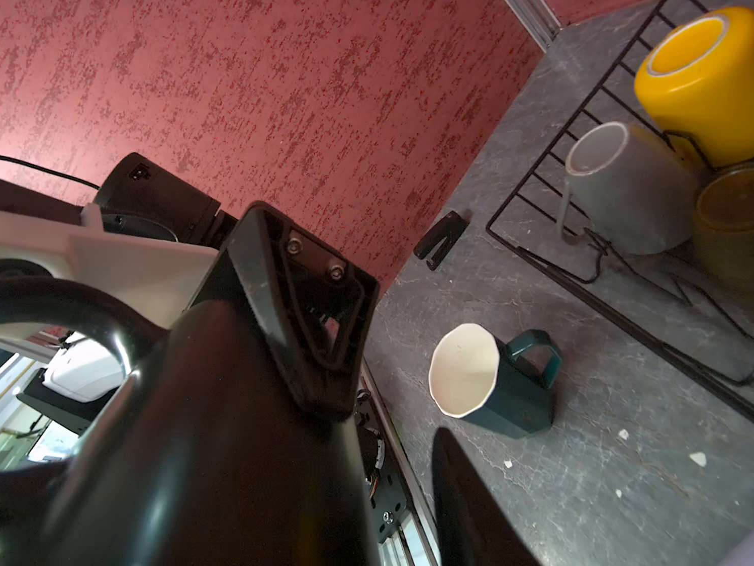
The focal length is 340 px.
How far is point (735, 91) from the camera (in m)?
0.255
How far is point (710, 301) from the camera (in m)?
0.287
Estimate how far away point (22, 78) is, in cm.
51.7
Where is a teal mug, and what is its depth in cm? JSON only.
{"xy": [475, 362], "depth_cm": 36.1}
